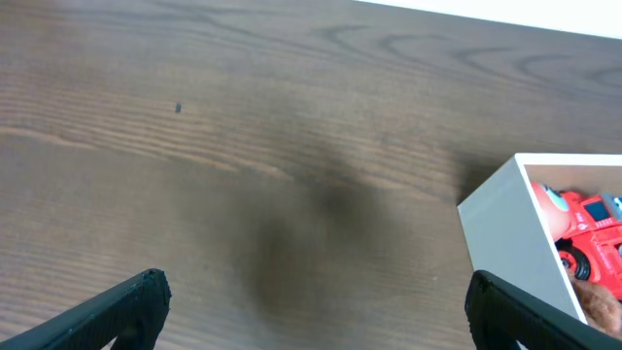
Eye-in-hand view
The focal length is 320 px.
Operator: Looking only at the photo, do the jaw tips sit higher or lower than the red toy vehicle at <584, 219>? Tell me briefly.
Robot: In the photo, the jaw tips appear lower than the red toy vehicle at <584, 219>.
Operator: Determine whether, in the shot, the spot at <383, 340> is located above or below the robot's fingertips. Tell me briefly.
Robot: In the shot, the spot at <383, 340> is below the robot's fingertips.
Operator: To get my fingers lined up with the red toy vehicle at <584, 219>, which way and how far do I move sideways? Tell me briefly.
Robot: Looks like 23.5cm to the right.
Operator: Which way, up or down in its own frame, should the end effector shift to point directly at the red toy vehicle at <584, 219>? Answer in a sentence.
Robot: It's down.
